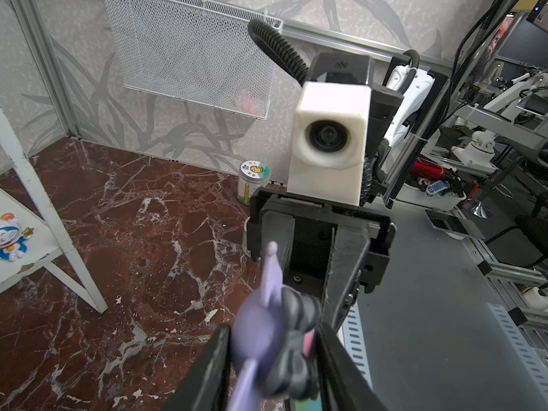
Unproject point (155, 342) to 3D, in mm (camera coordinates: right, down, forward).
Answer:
(-186, 202, 364)

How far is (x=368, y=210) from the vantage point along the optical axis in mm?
157

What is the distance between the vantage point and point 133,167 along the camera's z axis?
0.639m

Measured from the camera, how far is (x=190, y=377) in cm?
6.6

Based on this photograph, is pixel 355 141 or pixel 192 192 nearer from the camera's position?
pixel 355 141

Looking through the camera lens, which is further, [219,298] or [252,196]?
[219,298]

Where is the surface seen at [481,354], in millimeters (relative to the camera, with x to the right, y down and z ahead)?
(407, 273, 453)

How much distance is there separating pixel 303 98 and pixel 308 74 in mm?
15

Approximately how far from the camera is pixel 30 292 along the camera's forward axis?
14.91 inches

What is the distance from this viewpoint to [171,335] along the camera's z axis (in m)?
0.375

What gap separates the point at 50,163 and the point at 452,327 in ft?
3.310

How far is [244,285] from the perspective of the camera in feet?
1.507

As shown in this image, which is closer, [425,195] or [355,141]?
[355,141]

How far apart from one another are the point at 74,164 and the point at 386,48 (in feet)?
2.695

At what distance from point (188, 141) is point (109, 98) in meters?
0.241

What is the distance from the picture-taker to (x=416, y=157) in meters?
0.661

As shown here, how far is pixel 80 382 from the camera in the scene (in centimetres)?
31.5
